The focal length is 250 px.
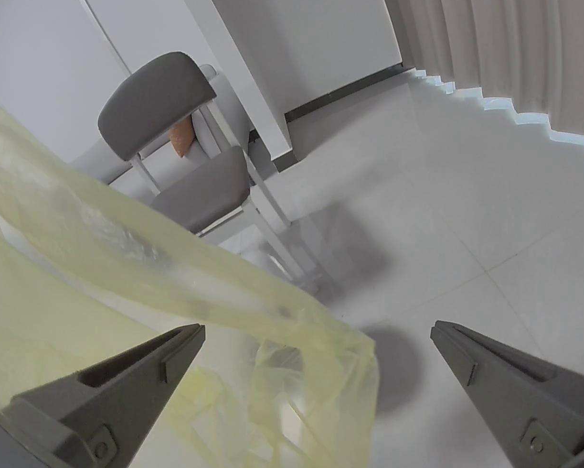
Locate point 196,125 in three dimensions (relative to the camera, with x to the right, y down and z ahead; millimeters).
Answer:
(-519, -562, 1197)

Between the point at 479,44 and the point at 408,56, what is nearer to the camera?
the point at 479,44

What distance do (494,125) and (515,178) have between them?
1.332ft

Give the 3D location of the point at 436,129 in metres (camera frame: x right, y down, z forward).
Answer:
(0.723, -0.512, 1.043)

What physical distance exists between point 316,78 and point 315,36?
12.73 inches

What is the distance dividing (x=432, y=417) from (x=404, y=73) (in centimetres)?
225.5

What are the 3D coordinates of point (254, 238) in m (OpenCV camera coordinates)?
(-0.176, 0.023, 1.153)

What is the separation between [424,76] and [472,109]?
0.713 metres

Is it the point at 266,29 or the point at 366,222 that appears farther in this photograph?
the point at 266,29

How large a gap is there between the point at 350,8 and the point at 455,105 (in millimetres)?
1111

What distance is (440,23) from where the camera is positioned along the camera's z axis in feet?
3.122

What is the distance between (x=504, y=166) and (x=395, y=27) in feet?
4.966

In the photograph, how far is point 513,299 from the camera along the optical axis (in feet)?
1.587

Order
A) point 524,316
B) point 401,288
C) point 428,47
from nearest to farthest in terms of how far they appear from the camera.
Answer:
point 524,316 < point 401,288 < point 428,47

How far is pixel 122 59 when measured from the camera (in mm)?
1456

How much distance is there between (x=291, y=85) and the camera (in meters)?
1.738

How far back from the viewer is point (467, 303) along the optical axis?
1.797ft

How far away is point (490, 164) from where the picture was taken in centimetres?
76.1

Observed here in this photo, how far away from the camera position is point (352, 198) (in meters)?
1.016

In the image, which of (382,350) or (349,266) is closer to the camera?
(382,350)

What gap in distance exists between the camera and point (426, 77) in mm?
1462

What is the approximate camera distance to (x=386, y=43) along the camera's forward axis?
1.537m

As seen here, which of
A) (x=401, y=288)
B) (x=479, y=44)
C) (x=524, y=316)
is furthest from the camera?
(x=479, y=44)
